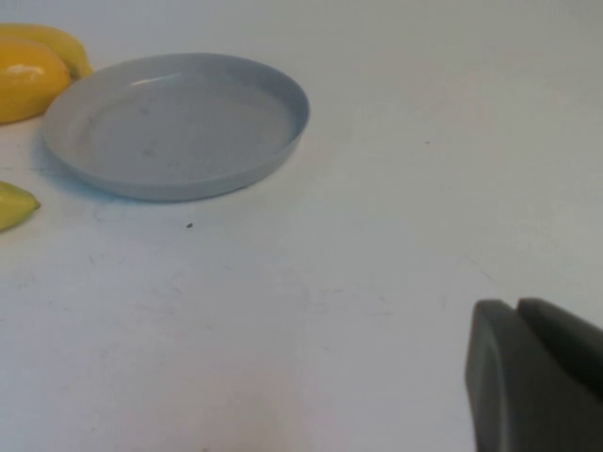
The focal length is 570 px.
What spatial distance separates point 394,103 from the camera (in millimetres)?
485

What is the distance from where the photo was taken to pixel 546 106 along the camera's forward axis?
48.3 centimetres

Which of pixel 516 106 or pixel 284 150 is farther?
pixel 516 106

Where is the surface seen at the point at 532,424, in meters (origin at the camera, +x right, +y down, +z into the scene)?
(0.029, 0.023, 0.071)

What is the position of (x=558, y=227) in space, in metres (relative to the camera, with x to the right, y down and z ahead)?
(0.164, -0.007, 0.366)

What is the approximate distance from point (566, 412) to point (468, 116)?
42.7 centimetres

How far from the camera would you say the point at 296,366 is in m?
0.282

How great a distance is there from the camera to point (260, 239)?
0.352 metres

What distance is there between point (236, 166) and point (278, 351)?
0.536ft

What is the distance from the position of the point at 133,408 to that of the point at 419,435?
5.13 inches

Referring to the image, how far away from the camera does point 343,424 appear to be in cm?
25.9

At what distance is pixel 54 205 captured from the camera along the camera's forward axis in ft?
1.227

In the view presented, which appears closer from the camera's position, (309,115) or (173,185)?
(173,185)

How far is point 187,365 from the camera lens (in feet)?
0.924

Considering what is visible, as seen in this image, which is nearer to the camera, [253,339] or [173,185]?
[253,339]

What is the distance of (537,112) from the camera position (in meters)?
0.476

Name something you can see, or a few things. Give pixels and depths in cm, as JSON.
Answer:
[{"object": "grey-blue plate", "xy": [180, 123], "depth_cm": 44.7}]

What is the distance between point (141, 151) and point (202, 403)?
0.218 metres
